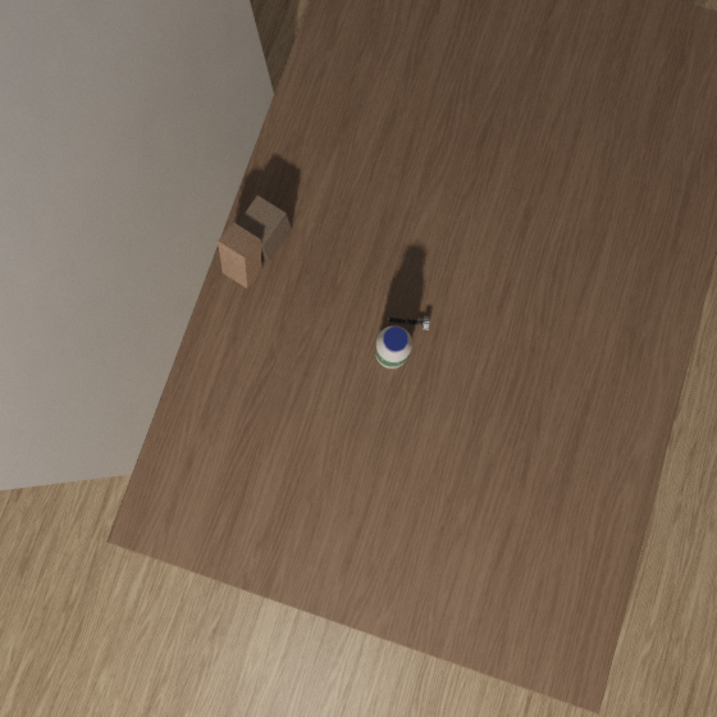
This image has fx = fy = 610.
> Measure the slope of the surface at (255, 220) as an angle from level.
0°
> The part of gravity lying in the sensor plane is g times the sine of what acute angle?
8°
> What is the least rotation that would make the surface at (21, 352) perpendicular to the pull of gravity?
90°
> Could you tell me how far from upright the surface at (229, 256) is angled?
16°
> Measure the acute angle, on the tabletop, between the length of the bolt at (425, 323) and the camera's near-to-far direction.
80°
